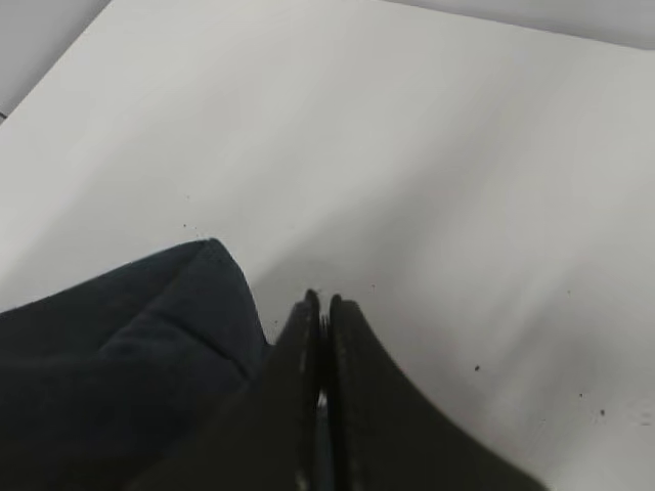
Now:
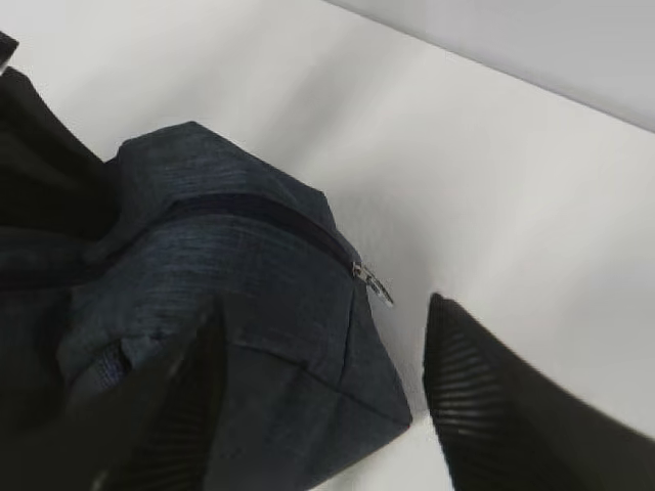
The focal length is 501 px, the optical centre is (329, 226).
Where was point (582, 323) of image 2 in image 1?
out of view
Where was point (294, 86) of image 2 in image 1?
[350, 106]
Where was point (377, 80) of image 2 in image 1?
[454, 84]
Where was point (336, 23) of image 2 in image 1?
[398, 26]
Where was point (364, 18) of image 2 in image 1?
[433, 15]
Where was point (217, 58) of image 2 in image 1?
[263, 87]
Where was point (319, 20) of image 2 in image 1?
[378, 27]
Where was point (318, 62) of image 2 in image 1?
[379, 74]
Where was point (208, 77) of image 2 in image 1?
[253, 108]
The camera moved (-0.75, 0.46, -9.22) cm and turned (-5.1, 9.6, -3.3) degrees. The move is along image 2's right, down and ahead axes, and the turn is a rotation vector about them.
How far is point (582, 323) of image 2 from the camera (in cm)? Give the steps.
In image 1: out of view, so can't triangulate
Depth: about 28.8 cm
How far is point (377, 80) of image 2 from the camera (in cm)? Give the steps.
In image 1: (454, 84)
Lens distortion: small
Without the rotation = (454, 84) rotated by (5.1, -9.6, 3.3) degrees = (379, 44)
Disparity in y = 44 - 80 = -36 px
Pixels from centre = 44 - 226 = -182 px
Depth = (focal length * move down - pixels from centre * move ahead) / disparity = (501 * 0.46 - (-182) * (-9.22)) / (-36) = (230.46 - 1678.04) / (-36) = -1447.58 / (-36) = 40.2 cm
